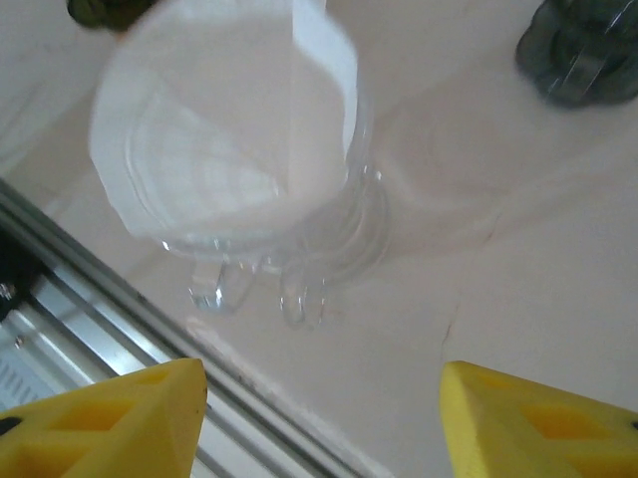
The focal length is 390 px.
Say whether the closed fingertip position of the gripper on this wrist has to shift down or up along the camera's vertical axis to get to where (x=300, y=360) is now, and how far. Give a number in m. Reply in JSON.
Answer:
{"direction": "down", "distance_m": 0.059}

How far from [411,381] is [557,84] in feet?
0.786

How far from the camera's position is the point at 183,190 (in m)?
0.162

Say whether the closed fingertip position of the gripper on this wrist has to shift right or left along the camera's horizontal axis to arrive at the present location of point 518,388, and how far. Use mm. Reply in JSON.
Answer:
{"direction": "right", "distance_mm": 38}

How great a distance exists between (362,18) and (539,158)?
191 mm

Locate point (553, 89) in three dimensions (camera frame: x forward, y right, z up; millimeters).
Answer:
(281, 172, 109)

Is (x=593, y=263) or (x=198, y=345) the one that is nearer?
(x=593, y=263)

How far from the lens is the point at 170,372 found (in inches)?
3.20

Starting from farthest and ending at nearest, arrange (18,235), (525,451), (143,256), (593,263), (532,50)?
(18,235)
(143,256)
(532,50)
(593,263)
(525,451)

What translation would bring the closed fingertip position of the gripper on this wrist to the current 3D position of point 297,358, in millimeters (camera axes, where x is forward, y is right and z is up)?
(205, -16, -57)

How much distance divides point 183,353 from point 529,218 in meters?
0.287

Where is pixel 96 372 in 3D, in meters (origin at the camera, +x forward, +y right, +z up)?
(0.337, -0.192, -0.116)

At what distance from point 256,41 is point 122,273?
27.0cm

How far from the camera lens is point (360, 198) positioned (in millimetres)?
311

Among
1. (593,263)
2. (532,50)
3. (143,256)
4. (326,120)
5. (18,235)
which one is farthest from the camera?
(18,235)

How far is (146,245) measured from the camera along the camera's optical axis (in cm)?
34.9

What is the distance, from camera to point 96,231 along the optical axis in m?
0.364

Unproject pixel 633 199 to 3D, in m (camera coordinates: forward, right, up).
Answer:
(0.265, 0.217, 0.027)

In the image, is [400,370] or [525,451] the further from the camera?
[400,370]

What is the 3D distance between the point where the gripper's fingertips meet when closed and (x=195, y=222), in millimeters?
84

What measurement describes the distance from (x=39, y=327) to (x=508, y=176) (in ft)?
1.393

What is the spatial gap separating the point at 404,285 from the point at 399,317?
2.4 cm

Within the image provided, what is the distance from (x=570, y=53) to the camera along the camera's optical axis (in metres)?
0.276

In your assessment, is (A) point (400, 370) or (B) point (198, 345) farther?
(B) point (198, 345)

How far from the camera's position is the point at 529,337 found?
0.265m

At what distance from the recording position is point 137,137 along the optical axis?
0.159m

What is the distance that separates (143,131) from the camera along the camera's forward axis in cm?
16.1
